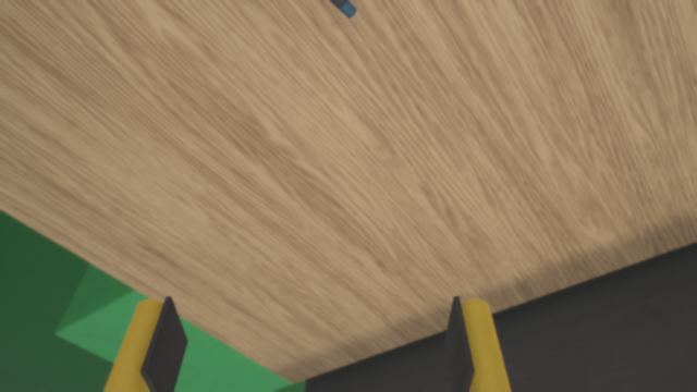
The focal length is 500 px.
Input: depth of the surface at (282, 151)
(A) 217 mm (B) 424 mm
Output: B
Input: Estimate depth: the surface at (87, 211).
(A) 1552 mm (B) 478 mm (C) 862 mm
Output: B
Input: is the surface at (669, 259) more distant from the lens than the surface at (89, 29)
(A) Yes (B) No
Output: A
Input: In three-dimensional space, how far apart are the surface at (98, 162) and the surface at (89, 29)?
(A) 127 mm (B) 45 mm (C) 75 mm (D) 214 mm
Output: A
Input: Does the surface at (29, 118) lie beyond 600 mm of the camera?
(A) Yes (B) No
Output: B
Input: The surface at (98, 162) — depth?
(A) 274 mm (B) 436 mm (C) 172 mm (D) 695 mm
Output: B
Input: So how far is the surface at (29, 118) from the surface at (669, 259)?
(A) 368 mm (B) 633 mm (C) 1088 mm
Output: B
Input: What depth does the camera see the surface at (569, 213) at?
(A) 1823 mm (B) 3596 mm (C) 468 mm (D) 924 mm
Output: C
